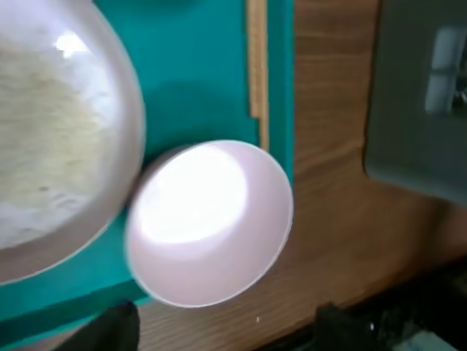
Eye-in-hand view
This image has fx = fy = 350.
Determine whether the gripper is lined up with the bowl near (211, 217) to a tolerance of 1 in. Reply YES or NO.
NO
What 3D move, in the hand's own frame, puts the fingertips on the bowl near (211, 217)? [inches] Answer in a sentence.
Go 1 in to the left, 3 in down and 7 in forward.
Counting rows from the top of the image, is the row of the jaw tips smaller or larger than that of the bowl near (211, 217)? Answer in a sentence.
The row number is larger for the jaw tips.
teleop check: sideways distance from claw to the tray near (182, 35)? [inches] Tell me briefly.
Roughly 1 in to the left.
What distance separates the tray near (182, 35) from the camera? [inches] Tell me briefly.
9 in or so.
